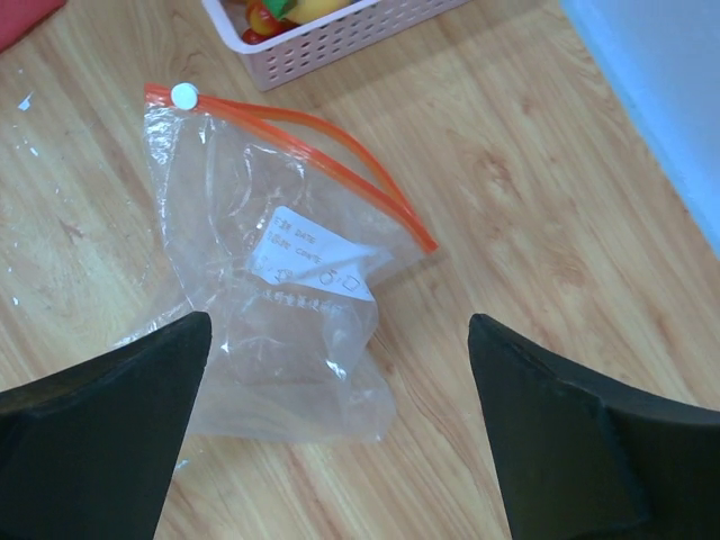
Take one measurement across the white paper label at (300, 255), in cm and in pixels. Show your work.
True span ≈ 7.8 cm
Edges: (263, 238), (366, 285)
Span in pixels = √((366 − 263)² + (285 − 238)²) = 113 px
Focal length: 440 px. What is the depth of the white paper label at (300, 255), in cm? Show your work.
Distance from the camera = focal length × true span ÷ span in pixels = 440 × 7.8 ÷ 113 = 30.4 cm
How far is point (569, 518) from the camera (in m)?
0.08
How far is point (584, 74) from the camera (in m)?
0.43
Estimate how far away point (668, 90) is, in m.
0.41
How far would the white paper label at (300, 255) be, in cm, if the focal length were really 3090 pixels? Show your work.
Distance from the camera = focal length × true span ÷ span in pixels = 3090 × 7.8 ÷ 113 = 213.3 cm
